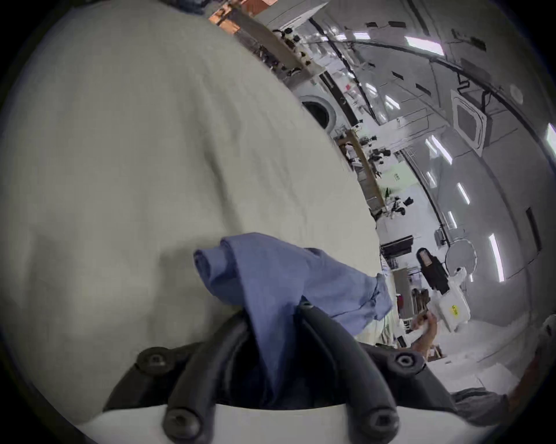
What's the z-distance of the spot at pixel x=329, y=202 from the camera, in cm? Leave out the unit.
38.4
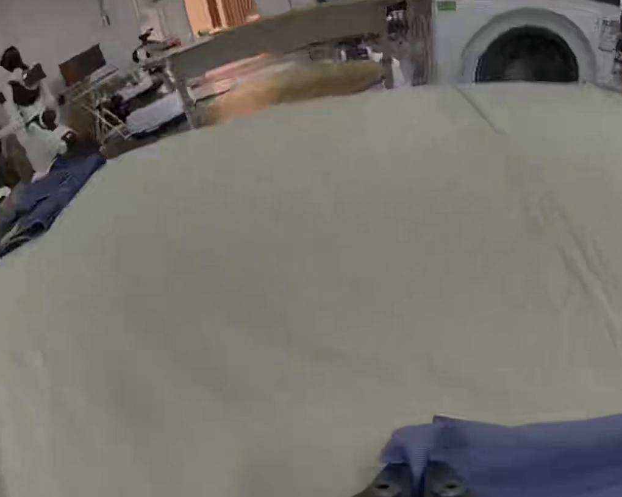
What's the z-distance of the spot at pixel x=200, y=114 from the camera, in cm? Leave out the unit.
137.0
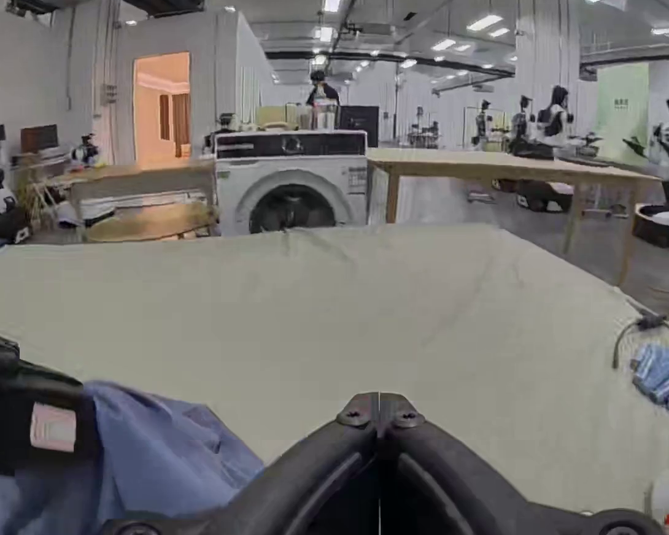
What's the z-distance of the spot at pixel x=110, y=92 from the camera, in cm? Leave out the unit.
495.3
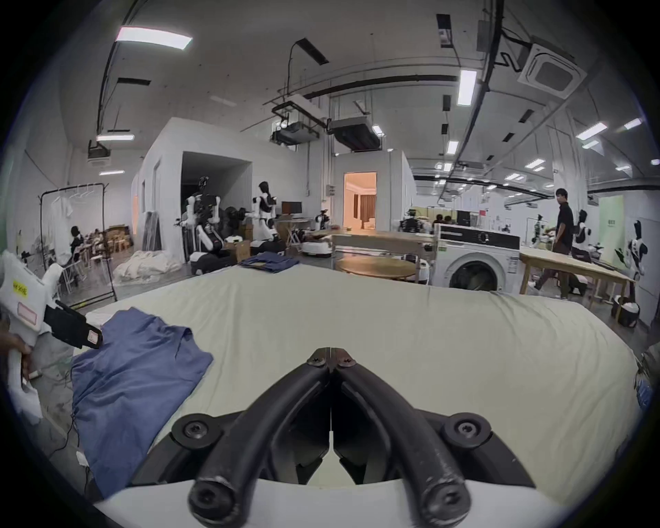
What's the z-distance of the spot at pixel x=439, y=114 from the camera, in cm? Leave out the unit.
523.3
